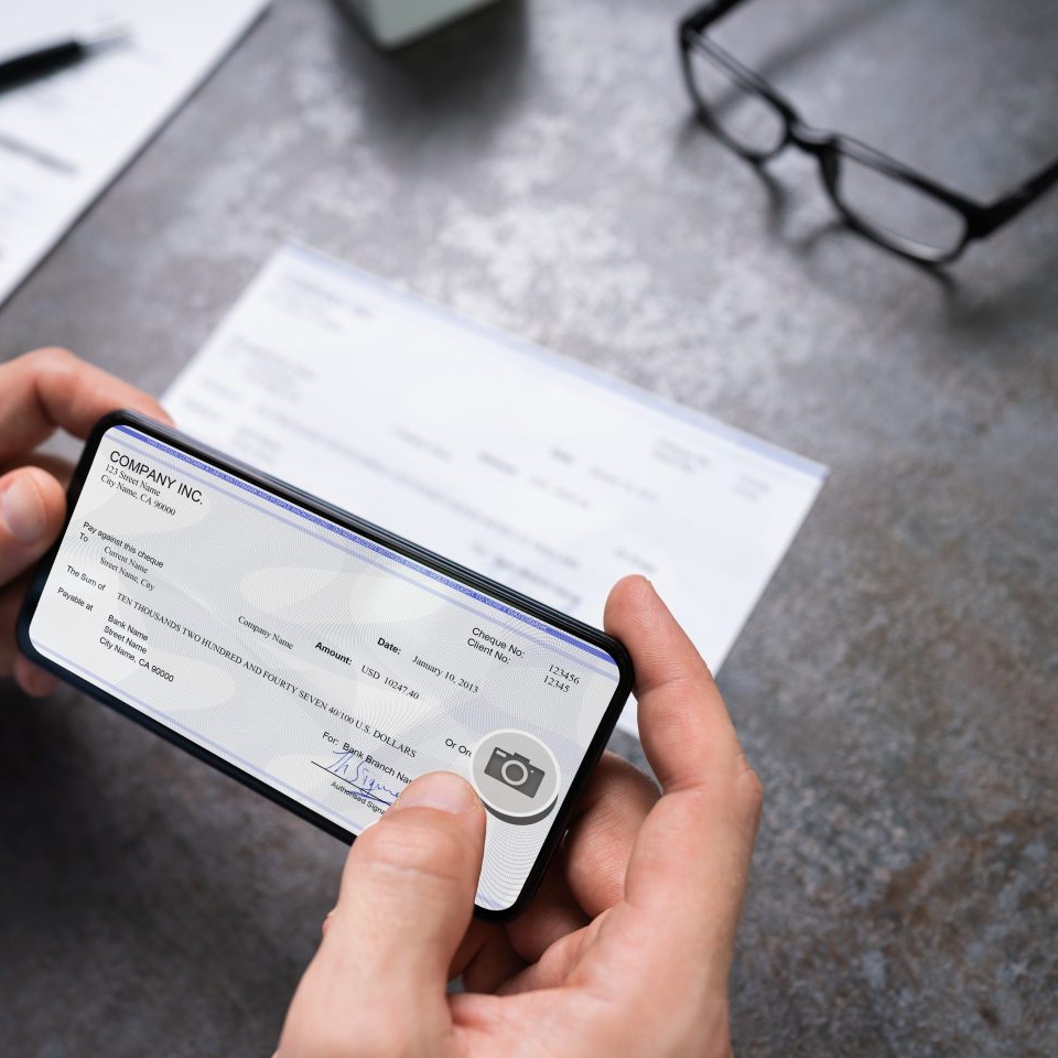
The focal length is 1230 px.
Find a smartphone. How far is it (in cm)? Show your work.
Location: (316, 650)
Opposite edges: (64, 531), (589, 769)
Span in the image = √((589 - 64)² + (769 - 531)²) = 576 px
True span ≈ 14.8 cm
Depth = focal length · true span / span in the image = 1230 · 14.8 / 576 = 31.6 cm
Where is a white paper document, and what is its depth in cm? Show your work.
Location: (493, 447)
Opposite edges: (212, 343), (778, 557)
Span in the image = √((778 - 212)² + (557 - 343)²) = 605 px
True span ≈ 19.8 cm
Depth = focal length · true span / span in the image = 1230 · 19.8 / 605 = 40.3 cm
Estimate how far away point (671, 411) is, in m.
0.403
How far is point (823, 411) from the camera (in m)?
0.398
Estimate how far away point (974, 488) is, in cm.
38.2
